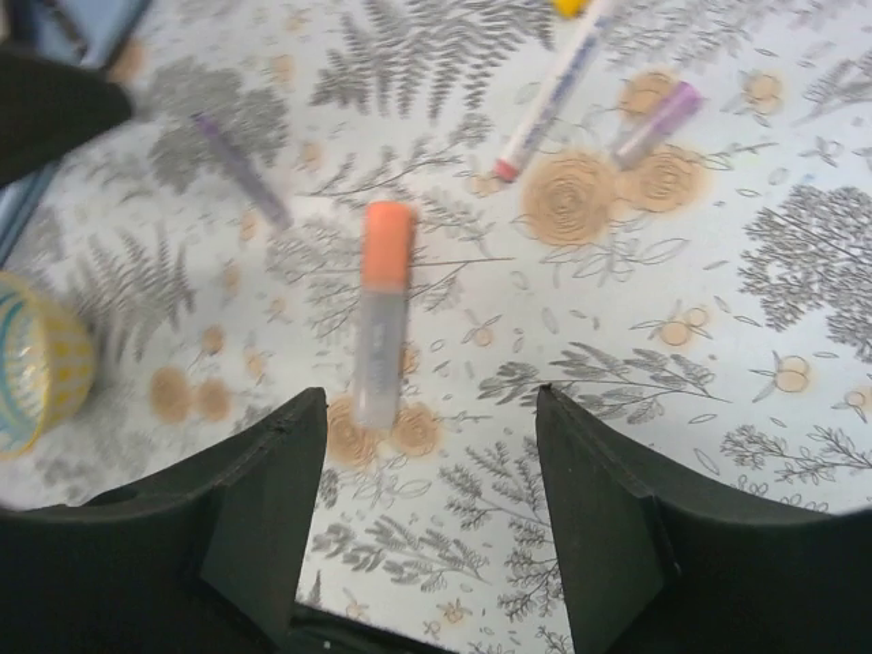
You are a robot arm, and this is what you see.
[request] If this were one lens of a stereo pair, which would show the larger disparity between left and right images: the pink pen located at <679, 105> or the thin purple pen located at <222, 149>?
(A) the pink pen
(B) the thin purple pen
[reply] (A)
[request] If a box is put right beside the orange pen located at <388, 232> on its left-hand side in the picture, is it horizontally closer to the thin purple pen located at <222, 149> than the orange pen located at <388, 232> is?
(A) yes
(B) no
[reply] (A)
[request] Suppose a caption reads 'the pink pen located at <679, 105> appears on the right side of the thin purple pen located at <222, 149>'. Is the caption in error?
(A) yes
(B) no
[reply] (B)
[request] Which side of the orange pen located at <388, 232>, right or left as the camera sees it, would you poke so that it slides farther from the pink pen located at <679, 105>?
(A) right
(B) left
[reply] (A)
[request] Suppose the pink pen located at <679, 105> were placed in the thin purple pen located at <222, 149>'s spot. Would it appear smaller in the camera image than it does now?
(A) no
(B) yes
[reply] (B)
